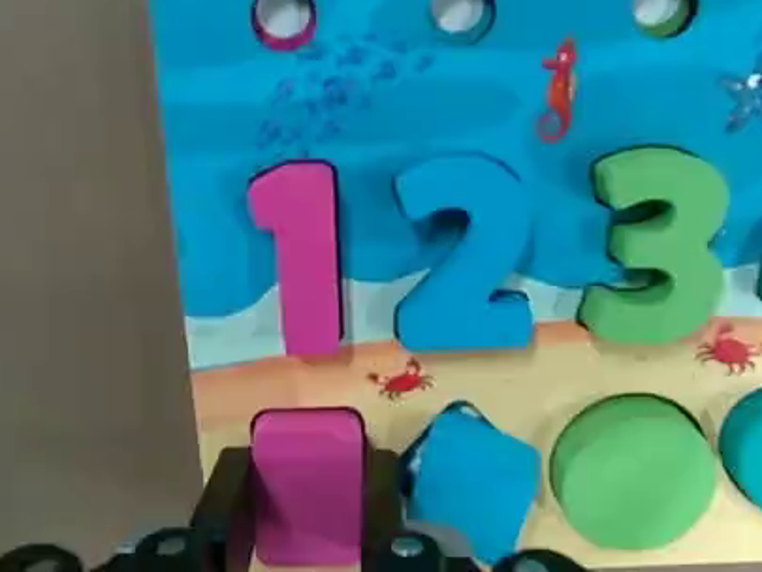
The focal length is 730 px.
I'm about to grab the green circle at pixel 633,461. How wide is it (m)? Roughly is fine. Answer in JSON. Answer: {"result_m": 0.03}
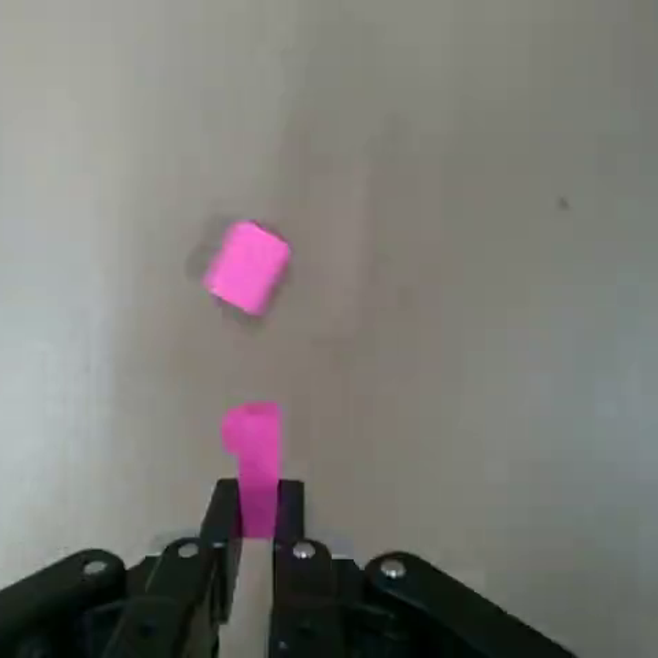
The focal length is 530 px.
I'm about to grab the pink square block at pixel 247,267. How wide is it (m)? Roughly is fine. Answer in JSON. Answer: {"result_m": 0.03}
